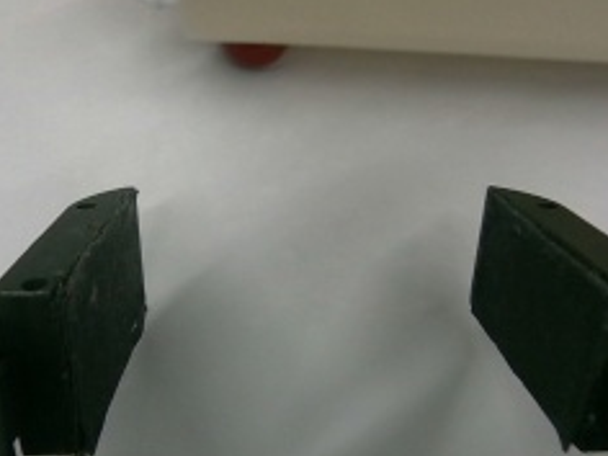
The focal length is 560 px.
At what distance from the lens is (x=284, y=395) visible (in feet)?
0.433

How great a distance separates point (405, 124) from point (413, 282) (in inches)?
1.94

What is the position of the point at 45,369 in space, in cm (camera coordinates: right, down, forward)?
(-3.6, 2.0, 7.5)

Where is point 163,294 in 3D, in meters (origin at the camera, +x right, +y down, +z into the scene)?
(-0.035, 0.017, 0.138)

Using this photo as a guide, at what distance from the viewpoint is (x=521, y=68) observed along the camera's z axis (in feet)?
0.579

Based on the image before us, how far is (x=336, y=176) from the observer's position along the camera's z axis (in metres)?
0.159

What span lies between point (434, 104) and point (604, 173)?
0.168 ft

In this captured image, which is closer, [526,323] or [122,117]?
[526,323]

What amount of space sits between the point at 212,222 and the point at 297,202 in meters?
0.024

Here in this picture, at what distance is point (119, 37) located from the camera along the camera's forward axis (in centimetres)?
17.9

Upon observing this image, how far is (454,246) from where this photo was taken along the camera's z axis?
0.151m

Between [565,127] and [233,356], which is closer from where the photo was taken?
[233,356]

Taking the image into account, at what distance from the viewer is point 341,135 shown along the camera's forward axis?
16.5 centimetres

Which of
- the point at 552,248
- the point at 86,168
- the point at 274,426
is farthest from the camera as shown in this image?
the point at 86,168

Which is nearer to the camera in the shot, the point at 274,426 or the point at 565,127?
the point at 274,426

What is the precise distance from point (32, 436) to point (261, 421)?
0.200 feet

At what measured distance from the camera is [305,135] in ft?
0.539

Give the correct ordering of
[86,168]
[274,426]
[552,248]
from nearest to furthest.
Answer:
[552,248], [274,426], [86,168]

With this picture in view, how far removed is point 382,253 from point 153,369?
0.065 meters

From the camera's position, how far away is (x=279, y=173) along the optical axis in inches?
6.24

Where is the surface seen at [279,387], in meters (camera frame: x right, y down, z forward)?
(-0.006, 0.038, 0.133)

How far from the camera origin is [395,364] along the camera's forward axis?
136mm

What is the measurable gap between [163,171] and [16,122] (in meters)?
0.049
